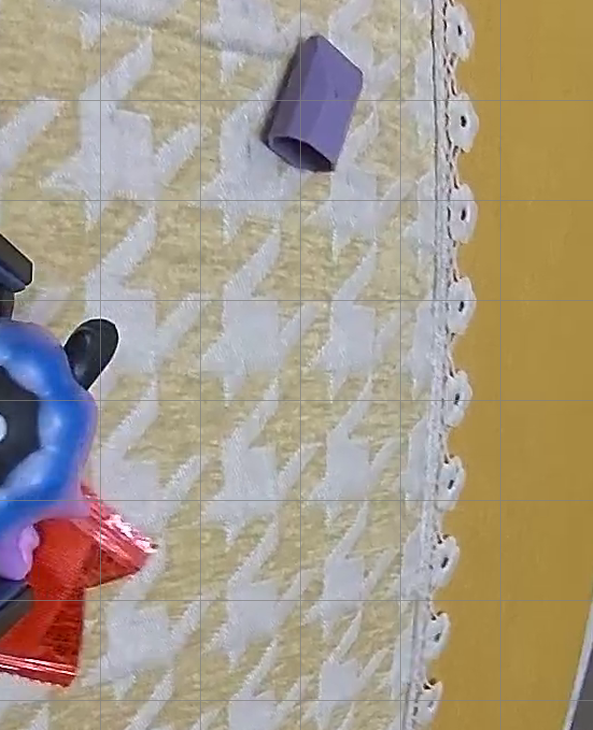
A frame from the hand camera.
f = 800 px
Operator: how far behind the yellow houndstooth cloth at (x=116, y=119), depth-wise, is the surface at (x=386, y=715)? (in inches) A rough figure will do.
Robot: Around 5 inches deeper.
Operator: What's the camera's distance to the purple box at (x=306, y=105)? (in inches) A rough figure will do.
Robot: 9 inches from the camera.
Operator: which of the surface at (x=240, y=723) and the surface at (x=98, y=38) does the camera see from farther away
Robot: The farther one is the surface at (x=240, y=723).
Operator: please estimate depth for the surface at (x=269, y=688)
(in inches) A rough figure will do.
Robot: I'd estimate 10 inches.
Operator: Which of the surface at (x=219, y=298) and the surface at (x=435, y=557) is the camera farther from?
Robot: It's the surface at (x=435, y=557).
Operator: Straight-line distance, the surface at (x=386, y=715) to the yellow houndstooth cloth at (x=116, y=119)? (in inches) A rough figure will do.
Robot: approx 10 inches
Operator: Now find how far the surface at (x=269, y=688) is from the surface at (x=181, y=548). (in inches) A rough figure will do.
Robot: Around 3 inches.
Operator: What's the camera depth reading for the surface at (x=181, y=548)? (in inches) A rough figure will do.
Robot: Somewhere near 9 inches.
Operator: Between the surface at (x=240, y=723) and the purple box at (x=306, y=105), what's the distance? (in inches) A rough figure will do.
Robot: Straight line: 8 inches.
